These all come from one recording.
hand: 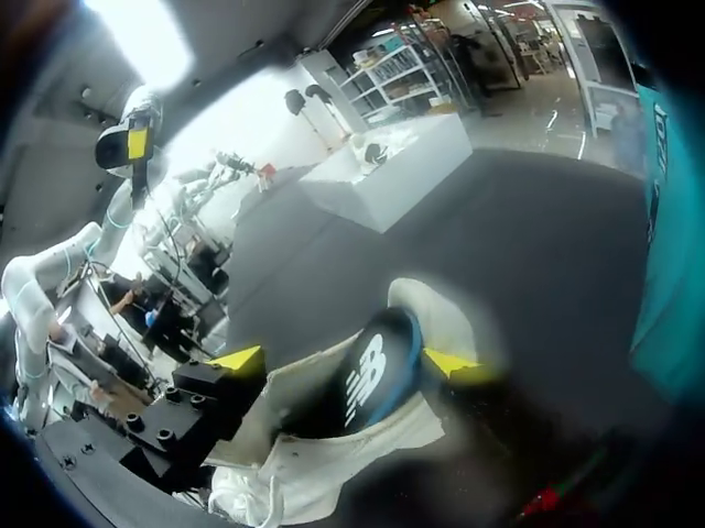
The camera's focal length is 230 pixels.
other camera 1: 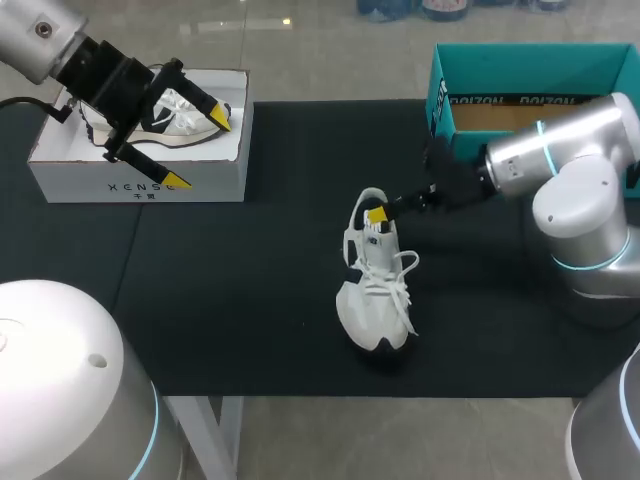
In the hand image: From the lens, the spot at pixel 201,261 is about 2.889 metres away.
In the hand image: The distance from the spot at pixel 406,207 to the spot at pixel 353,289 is 0.172 metres.
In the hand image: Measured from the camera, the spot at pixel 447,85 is 2.268 metres away.
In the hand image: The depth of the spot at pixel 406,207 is 0.382 metres.
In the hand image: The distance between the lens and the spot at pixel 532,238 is 0.202 metres.
